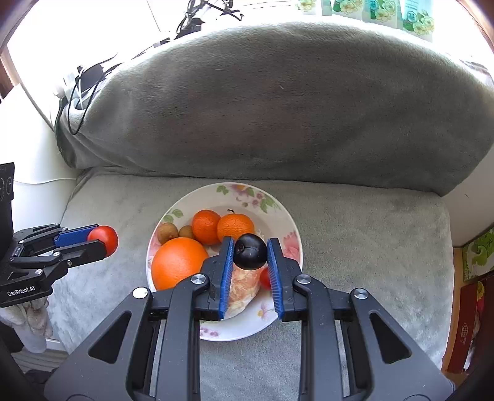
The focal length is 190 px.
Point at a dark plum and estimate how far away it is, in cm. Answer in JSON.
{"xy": [250, 251], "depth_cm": 11.6}
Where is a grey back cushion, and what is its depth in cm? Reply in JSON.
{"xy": [278, 108], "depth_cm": 15.9}
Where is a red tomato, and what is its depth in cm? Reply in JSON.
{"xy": [104, 240], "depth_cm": 13.1}
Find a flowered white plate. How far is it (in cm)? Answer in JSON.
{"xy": [234, 188], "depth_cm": 22.9}
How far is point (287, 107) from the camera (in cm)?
15.7
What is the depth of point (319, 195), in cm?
23.2
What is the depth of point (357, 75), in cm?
10.8
